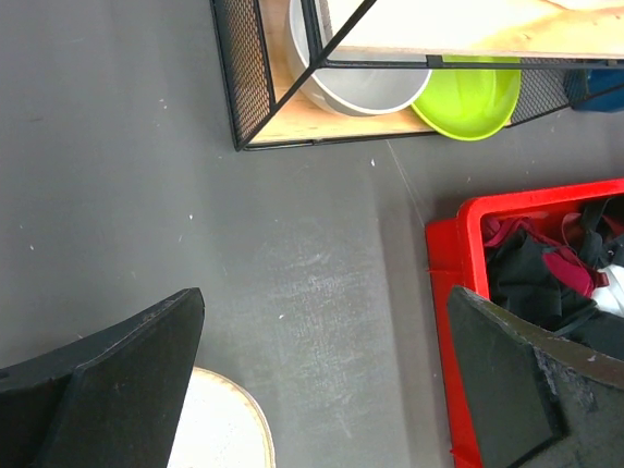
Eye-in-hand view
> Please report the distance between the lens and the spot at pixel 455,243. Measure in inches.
14.1 inches
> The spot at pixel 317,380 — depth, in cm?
35.9 centimetres
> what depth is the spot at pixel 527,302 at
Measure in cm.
36.1 centimetres
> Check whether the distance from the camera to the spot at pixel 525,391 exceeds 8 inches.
no
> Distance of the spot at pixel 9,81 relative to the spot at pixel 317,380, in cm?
31.4 centimetres
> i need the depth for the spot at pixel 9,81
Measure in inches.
11.3 inches
